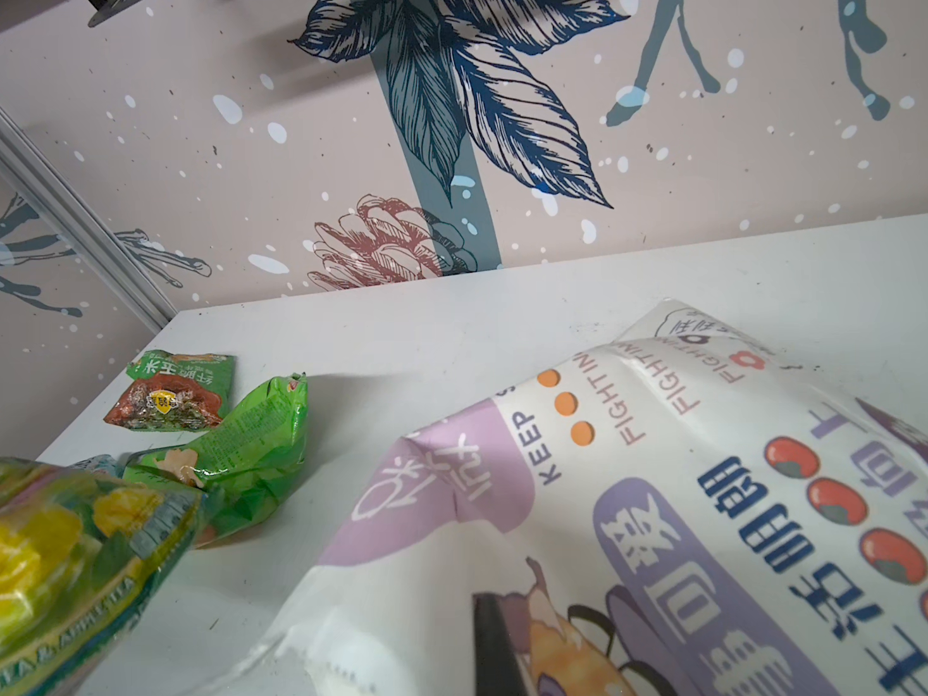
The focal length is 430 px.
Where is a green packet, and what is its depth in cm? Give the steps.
Location: (245, 460)
Endpoints: (214, 428), (264, 519)
Apparent size = sqrt((264 - 214)**2 + (519 - 428)**2) = 104 px
True size ~ 8.7 cm
Distance from the camera = focal length * true size / apparent size = 430 * 8.7 / 104 = 36.0 cm
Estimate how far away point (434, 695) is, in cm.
6.7
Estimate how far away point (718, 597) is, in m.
0.12
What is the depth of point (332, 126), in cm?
50.1
